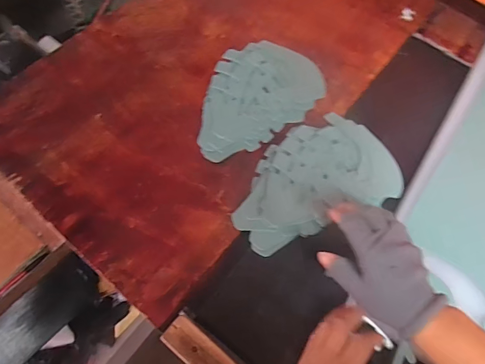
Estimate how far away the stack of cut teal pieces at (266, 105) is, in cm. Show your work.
Endpoints: (205, 95), (325, 95)
True size ≈ 18.1 cm
Size in pixels = 325 − 205 = 120 px
Focal length ≈ 370 px
Depth = focal length × true size ÷ size in pixels = 370 × 18.1 ÷ 120 = 55.8 cm
